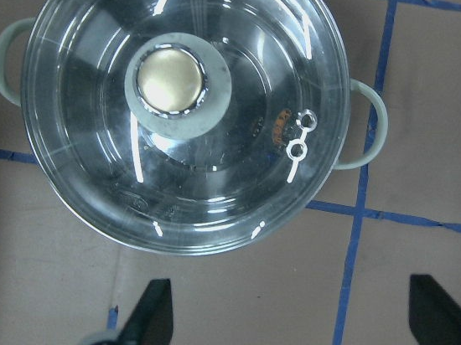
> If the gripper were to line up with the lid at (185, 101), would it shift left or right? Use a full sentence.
Relative to the gripper, the lid at (185, 101) is on the left.
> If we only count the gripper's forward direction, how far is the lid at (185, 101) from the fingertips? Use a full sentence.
Moving straight along its axis, the tool tip reaches the level of the lid at (185, 101) after 77 mm.
